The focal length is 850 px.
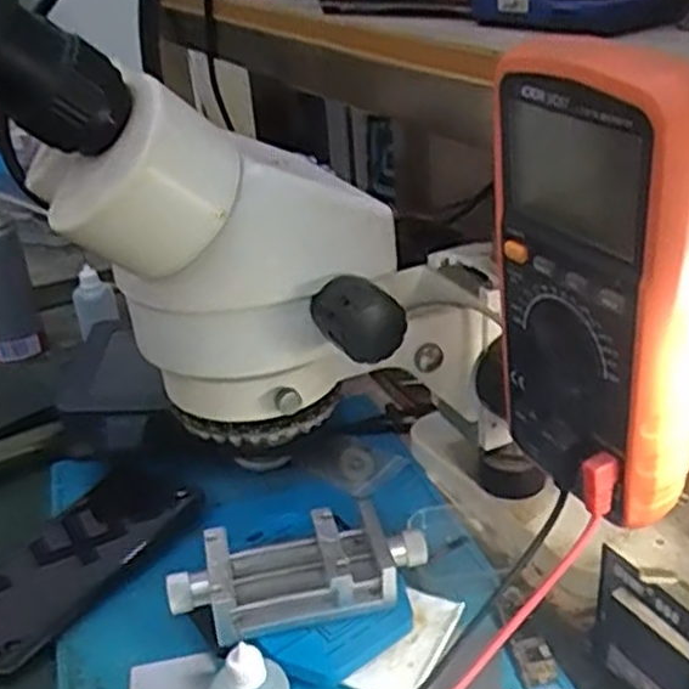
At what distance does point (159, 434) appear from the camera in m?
0.596

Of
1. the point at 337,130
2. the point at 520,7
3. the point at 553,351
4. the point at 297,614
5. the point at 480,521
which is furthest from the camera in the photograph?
the point at 337,130

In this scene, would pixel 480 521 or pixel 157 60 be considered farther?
pixel 157 60

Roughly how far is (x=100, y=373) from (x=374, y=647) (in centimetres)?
30.5

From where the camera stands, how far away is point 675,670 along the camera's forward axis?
37.3 cm

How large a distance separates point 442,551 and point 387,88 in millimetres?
573

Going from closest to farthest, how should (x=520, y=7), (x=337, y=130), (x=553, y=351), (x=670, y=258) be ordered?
(x=670, y=258), (x=553, y=351), (x=520, y=7), (x=337, y=130)

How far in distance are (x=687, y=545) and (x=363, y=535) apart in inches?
6.98

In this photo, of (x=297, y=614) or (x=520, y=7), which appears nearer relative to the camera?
(x=520, y=7)

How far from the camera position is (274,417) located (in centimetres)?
40.6

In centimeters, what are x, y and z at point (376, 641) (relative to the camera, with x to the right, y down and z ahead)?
(1.7, 15.7, 44.8)

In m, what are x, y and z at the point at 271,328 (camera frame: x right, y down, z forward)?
(-0.032, -0.007, 0.378)

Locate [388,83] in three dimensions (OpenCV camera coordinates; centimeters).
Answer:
(4.7, -27.9, 92.1)

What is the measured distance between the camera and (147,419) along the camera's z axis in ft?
1.941

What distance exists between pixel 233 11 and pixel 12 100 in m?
0.316

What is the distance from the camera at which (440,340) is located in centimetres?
44.1

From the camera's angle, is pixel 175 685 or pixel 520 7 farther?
pixel 175 685

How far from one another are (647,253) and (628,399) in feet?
0.194

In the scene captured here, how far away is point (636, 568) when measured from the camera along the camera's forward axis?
38.1 centimetres

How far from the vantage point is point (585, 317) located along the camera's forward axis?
309 millimetres

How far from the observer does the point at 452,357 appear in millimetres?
450

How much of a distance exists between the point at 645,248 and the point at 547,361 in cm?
8.8

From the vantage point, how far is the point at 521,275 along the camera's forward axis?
33.6cm
